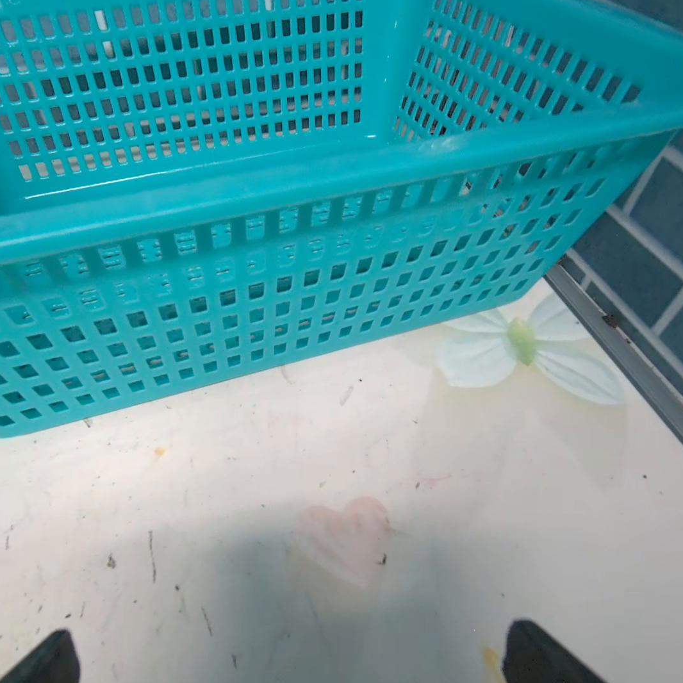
(1) How far forward until the jaws are level with the teal basket at (77, 217)? Tell me briefly.
Solution: Around 4.7 cm to go.
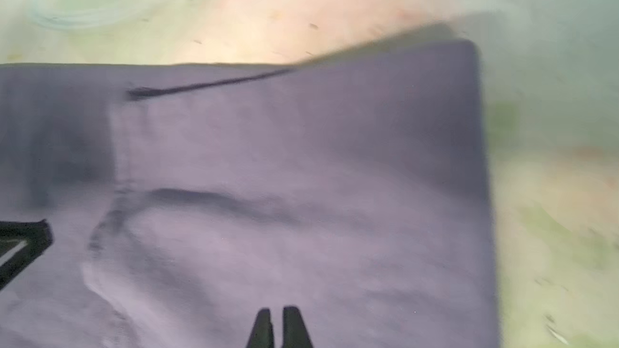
(2) How far forward until the jaws are level with the cloth at (230, 191)? Tell me briefly.
Solution: Around 12.3 cm to go.
